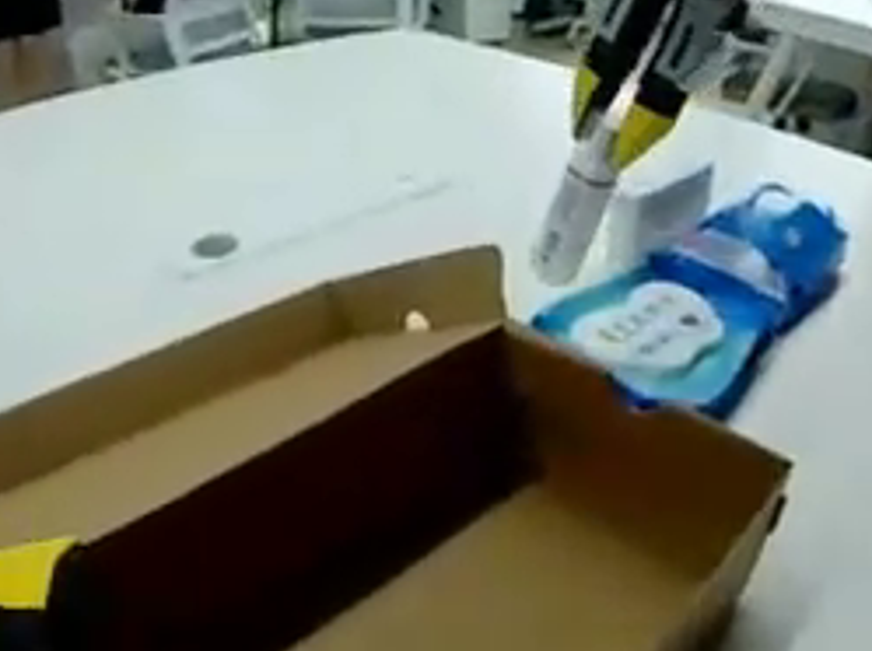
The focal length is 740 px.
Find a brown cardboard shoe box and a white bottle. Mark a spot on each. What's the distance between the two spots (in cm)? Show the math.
Brown cardboard shoe box: pixel (404, 565), depth ≈ 31.3 cm
White bottle: pixel (586, 194), depth ≈ 45.9 cm
Difference in the image plane ≈ 20.0 cm
Depth difference = 45.9 - 31.3 = 14.6 cm
Total distance = √(difference in the image plane² + depth difference²) = √(20.0² + 14.6²) = 24.8 cm
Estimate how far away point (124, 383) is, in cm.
35.8
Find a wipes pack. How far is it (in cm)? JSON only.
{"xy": [677, 327], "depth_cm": 45.2}
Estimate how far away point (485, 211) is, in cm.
66.0
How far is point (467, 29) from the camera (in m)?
4.366
